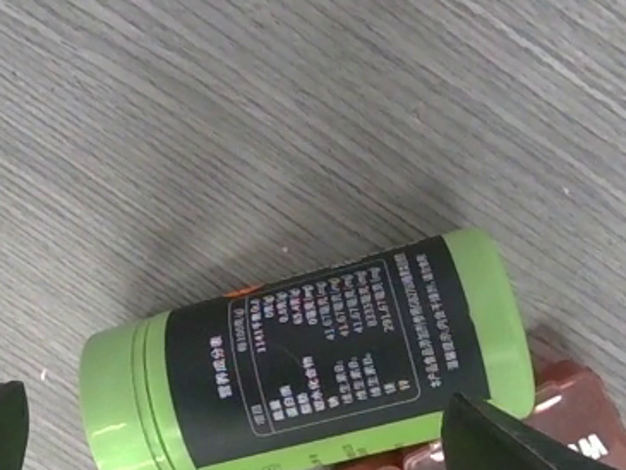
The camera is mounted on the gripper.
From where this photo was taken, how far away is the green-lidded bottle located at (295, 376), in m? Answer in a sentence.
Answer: Measured from the camera, the green-lidded bottle located at (295, 376) is 0.173 meters away.
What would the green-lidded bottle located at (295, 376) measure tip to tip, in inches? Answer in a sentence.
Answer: Taking its longest dimension, the green-lidded bottle located at (295, 376) measures about 4.2 inches.
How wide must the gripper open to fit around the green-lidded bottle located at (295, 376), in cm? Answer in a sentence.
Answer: In reality, the green-lidded bottle located at (295, 376) is 4.6 centimeters wide.
